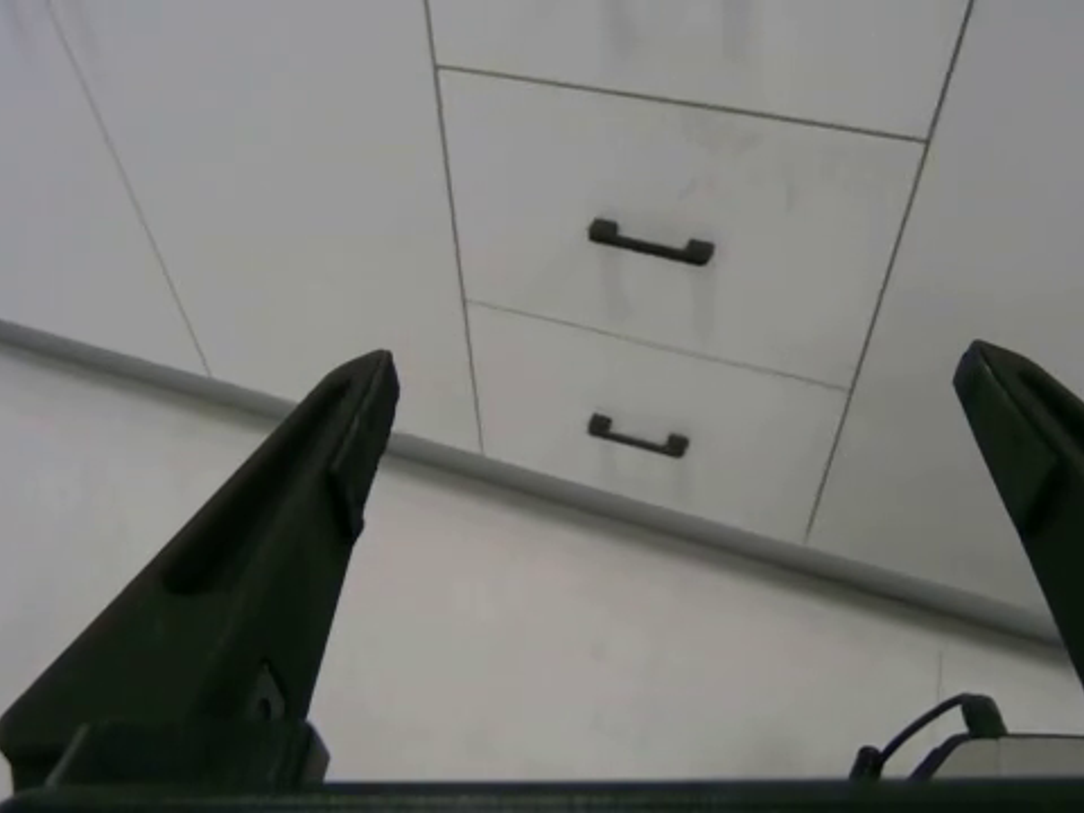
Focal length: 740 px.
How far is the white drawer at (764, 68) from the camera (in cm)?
52.5
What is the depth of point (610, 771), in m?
0.712
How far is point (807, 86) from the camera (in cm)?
50.1
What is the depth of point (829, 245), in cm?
56.5
